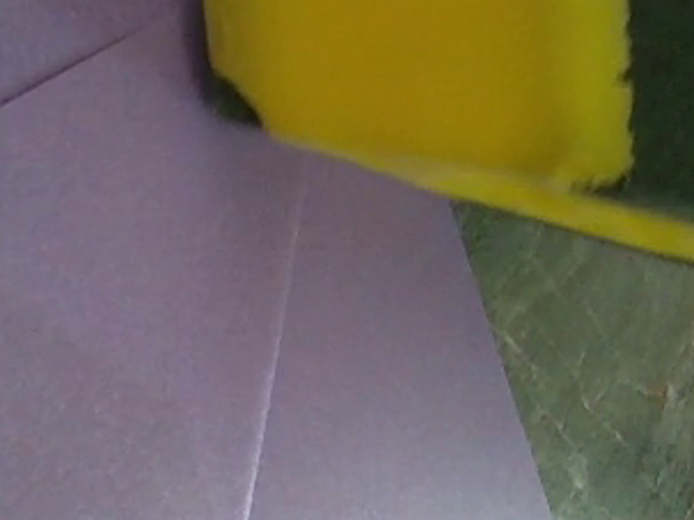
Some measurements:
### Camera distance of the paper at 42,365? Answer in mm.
74 millimeters.

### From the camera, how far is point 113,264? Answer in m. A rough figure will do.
0.08 meters.

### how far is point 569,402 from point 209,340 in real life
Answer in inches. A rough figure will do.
3 inches.

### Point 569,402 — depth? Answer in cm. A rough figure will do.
15 centimeters.

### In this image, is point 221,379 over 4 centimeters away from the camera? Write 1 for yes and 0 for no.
1

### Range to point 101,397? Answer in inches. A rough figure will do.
3 inches.

